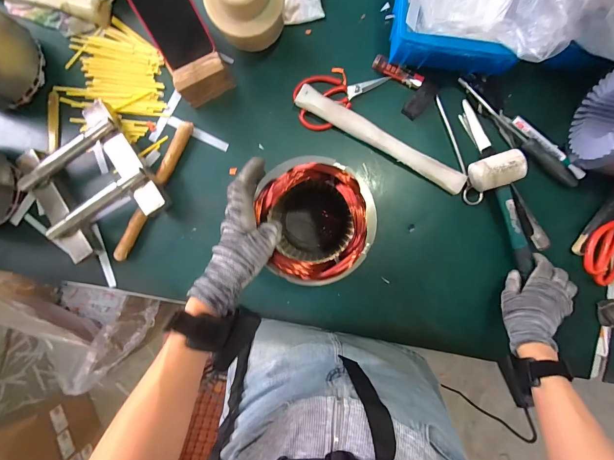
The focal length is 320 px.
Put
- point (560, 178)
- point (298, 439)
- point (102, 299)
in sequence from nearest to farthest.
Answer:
1. point (298, 439)
2. point (560, 178)
3. point (102, 299)

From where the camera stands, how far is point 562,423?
0.363m

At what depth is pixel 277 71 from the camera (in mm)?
534

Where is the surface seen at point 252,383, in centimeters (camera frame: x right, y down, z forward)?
(-8.1, 23.0, 47.5)

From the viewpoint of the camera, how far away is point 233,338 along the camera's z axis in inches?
14.19

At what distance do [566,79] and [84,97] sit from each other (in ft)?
2.516

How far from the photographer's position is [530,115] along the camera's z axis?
0.531 m

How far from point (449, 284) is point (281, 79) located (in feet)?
1.458

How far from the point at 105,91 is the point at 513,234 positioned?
700 millimetres

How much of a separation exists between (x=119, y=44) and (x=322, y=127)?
369 mm

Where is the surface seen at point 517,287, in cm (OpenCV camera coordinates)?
(32.2, 8.9, 48.7)

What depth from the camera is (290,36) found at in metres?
0.528

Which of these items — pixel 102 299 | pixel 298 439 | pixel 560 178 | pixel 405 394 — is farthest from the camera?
pixel 102 299

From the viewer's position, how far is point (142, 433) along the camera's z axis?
0.267 meters

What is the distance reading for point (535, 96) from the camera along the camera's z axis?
519 mm

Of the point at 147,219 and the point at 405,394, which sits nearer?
the point at 405,394

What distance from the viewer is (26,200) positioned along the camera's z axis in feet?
1.747

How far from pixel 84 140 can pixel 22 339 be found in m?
1.240

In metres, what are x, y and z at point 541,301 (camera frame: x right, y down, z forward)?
(0.337, 0.103, 0.458)

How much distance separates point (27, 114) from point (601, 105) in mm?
885

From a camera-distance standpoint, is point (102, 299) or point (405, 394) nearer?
point (405, 394)

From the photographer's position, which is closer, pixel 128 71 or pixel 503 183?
pixel 503 183

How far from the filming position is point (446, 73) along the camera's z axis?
1.666 ft
